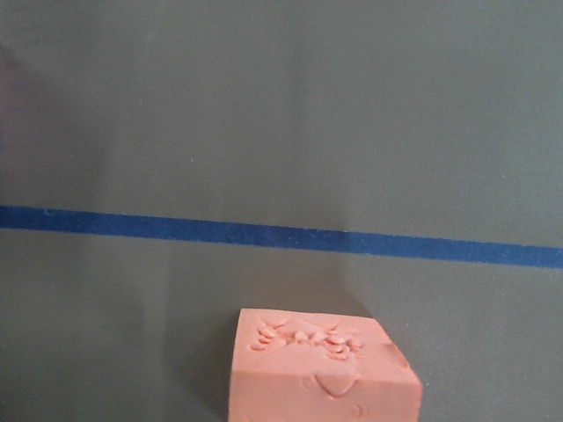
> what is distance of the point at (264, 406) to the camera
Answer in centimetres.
Depth: 12.9 centimetres.
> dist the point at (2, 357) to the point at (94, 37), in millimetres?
Estimated: 146 millimetres.
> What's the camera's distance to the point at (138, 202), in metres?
0.177 metres or so.
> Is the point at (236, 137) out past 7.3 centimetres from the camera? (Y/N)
Y
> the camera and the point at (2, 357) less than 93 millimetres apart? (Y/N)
N
